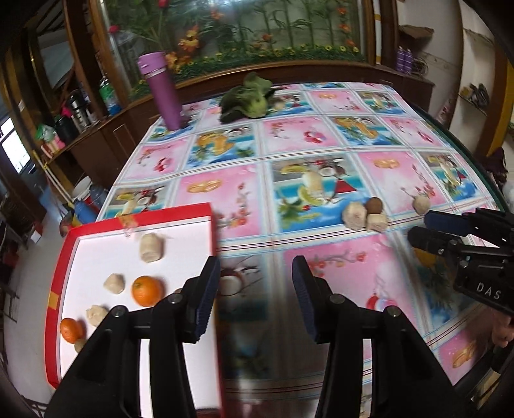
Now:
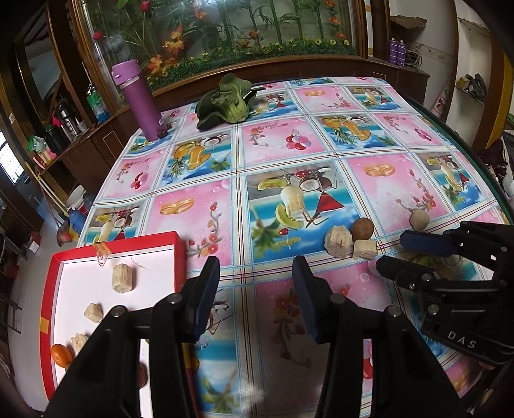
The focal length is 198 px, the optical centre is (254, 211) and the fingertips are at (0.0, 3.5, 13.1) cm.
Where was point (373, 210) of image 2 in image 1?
[381, 194]
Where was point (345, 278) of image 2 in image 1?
[360, 246]
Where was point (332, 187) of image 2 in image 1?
[346, 175]
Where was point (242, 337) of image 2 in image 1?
[271, 300]
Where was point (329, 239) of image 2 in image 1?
[347, 211]
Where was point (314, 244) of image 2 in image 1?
[332, 218]
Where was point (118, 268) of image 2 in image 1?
[148, 236]
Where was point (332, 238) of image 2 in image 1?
[349, 211]
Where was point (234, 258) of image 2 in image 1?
[263, 229]
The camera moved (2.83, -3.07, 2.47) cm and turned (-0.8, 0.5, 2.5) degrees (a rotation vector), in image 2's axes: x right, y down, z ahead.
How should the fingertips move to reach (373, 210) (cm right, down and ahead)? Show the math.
Match in image 1: (381, 194)
Lens distortion: too large to triangulate
Depth by eye ≈ 19.4 cm
Right of the camera ≈ 13.3 cm
Down from the camera ≈ -0.1 cm
Offset = (right, down, depth) - fingertips = (13.3, -0.1, 19.4) - (0.0, 3.5, 13.1) = (13.3, -3.6, 6.3) cm
Between the fingers? no
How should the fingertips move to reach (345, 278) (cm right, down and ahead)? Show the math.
Match in image 1: (360, 246)
Lens distortion: too large to triangulate
Depth by eye ≈ 15.8 cm
Right of the camera ≈ 8.2 cm
Down from the camera ≈ 6.0 cm
Offset = (right, down, depth) - fingertips = (8.2, 6.0, 15.8) - (0.0, 3.5, 13.1) = (8.2, 2.5, 2.7) cm
Between the fingers? no
